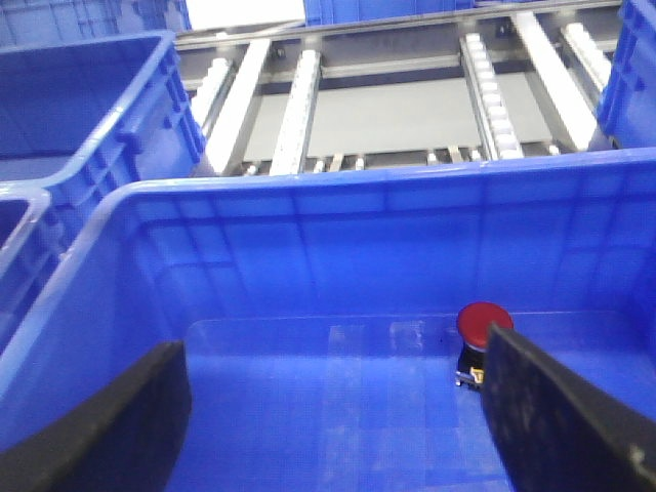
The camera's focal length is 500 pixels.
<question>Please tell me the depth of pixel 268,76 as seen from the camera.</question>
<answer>about 967 mm</answer>
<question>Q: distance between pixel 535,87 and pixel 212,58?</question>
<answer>about 604 mm</answer>
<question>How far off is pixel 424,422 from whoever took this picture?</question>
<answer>about 397 mm</answer>
